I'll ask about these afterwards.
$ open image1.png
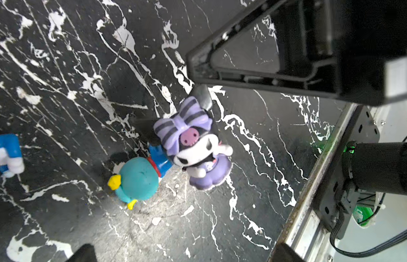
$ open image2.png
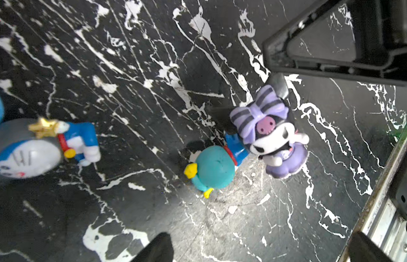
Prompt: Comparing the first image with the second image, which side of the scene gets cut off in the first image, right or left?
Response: left

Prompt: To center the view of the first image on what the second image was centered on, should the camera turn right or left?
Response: left

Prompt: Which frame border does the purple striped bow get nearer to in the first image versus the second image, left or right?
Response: left

